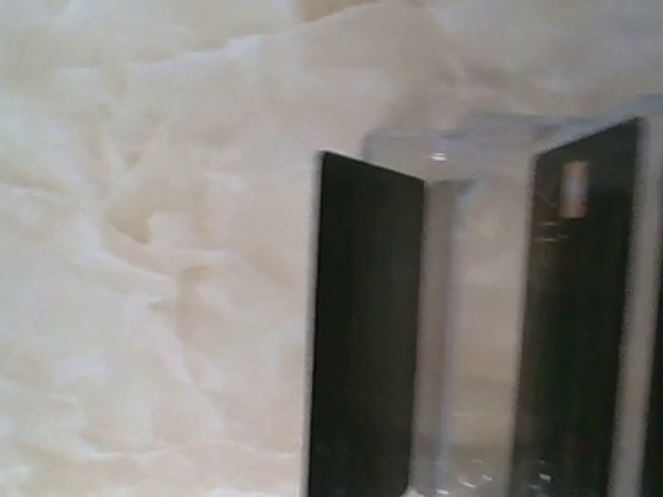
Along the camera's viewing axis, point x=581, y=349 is 12.8 cm out.
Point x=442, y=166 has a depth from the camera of 18.7 cm.
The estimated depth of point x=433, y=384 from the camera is 18.6 cm.
